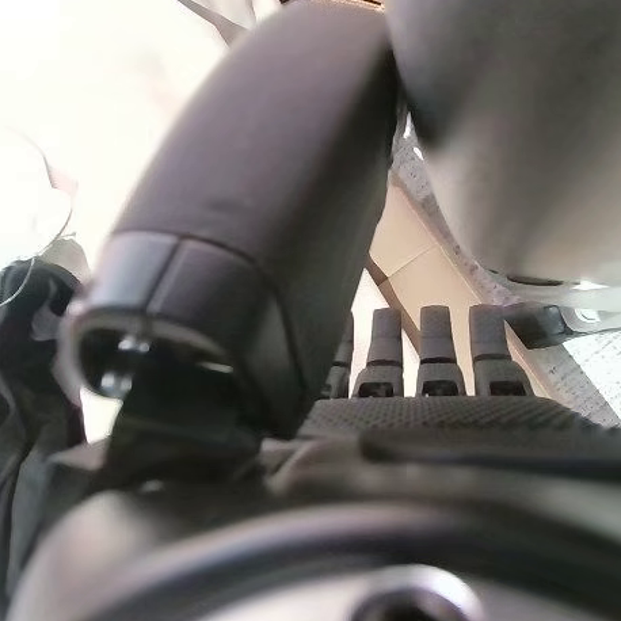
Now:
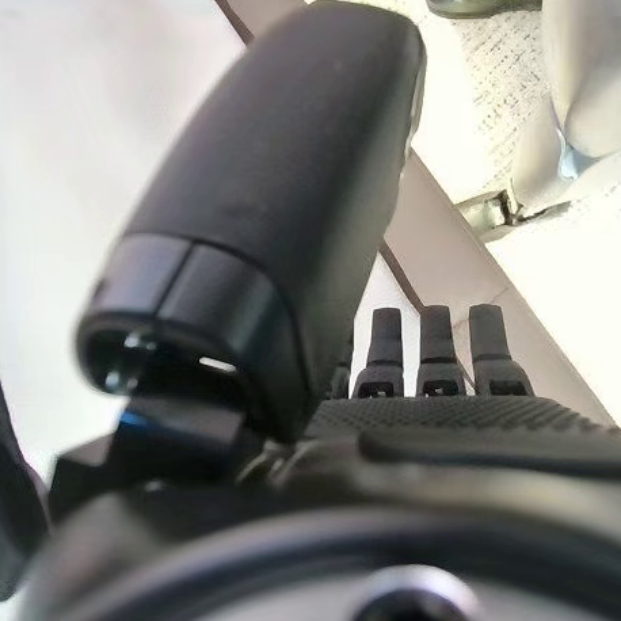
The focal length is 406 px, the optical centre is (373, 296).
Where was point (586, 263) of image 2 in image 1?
out of view
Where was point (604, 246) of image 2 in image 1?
out of view
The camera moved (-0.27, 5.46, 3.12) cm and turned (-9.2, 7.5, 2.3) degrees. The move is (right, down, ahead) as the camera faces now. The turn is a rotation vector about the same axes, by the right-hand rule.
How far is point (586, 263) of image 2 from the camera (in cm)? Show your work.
Same point in image 1: out of view, so can't triangulate
Estimated depth ~ 59.8 cm
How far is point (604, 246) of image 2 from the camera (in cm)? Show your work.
Same point in image 1: out of view, so can't triangulate
Estimated depth ~ 58.9 cm
